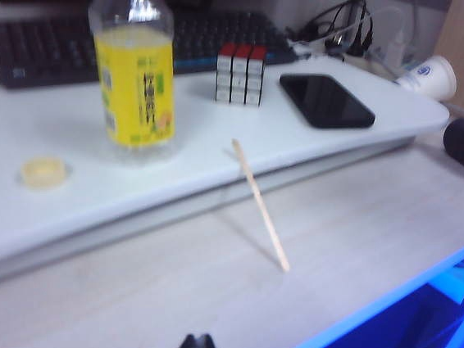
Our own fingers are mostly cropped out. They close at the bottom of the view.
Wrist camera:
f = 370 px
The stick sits 24.9 cm from the gripper's fingertips.
